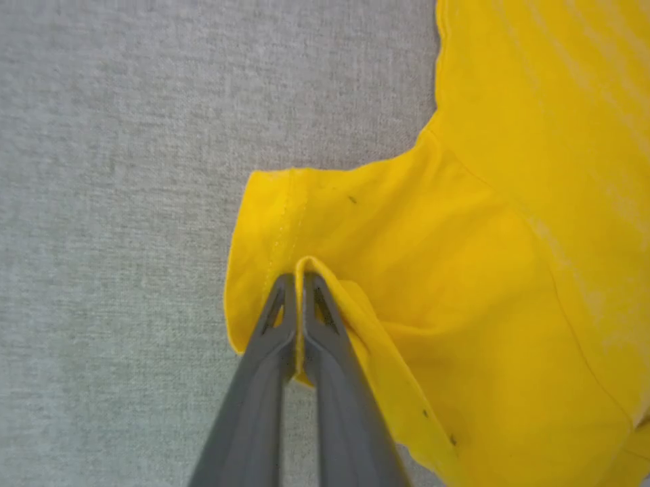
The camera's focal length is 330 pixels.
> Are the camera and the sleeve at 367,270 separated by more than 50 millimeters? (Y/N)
Y
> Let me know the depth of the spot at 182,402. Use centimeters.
The camera sees the spot at 182,402 at a depth of 10.8 centimeters.
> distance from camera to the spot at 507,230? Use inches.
The range from the camera to the spot at 507,230 is 4.9 inches.
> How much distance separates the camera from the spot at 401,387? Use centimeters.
Looking through the camera, the spot at 401,387 is about 10.2 centimeters away.
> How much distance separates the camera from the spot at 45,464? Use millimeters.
The spot at 45,464 is at a depth of 99 millimeters.
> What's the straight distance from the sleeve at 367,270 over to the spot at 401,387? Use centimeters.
The straight-line distance between the sleeve at 367,270 and the spot at 401,387 is 3.7 centimeters.
